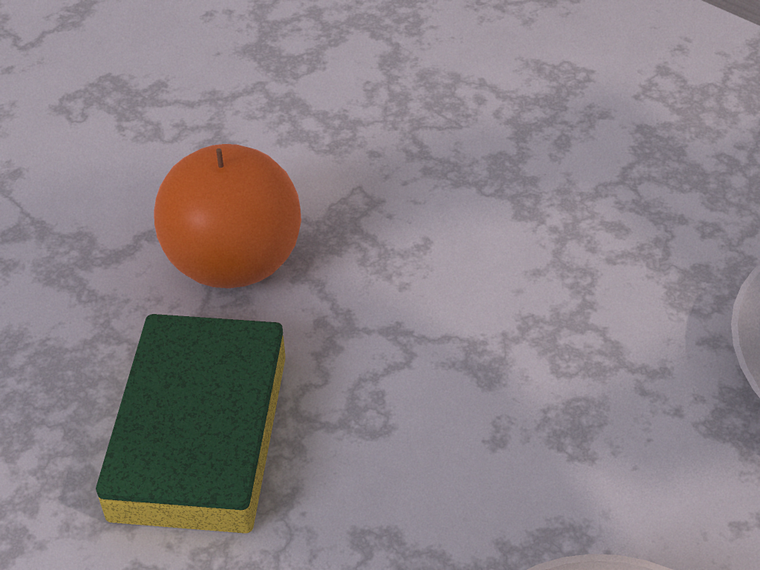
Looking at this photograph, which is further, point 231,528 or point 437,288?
point 437,288

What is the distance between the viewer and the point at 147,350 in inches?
22.19

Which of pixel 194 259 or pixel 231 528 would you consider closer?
pixel 231 528

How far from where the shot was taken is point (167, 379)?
1.812 ft

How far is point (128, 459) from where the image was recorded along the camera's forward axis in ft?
1.717

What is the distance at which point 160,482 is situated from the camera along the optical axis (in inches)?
20.29

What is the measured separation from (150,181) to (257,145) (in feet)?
0.212

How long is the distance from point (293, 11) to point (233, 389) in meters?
0.323

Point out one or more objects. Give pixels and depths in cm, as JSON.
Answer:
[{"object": "sponge", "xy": [194, 424], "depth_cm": 53.5}]

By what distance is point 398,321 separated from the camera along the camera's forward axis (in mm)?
608

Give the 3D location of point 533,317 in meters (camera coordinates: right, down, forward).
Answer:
(0.076, 0.016, 0.609)

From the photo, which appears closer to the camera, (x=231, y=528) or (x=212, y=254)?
(x=231, y=528)

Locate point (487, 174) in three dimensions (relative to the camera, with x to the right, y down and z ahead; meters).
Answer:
(0.060, -0.061, 0.679)

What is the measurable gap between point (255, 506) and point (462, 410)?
10.7 cm

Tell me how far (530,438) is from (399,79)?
10.53 inches

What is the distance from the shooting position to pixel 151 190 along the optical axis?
673mm

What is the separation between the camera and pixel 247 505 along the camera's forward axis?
512 mm

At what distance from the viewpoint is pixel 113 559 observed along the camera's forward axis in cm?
52.0
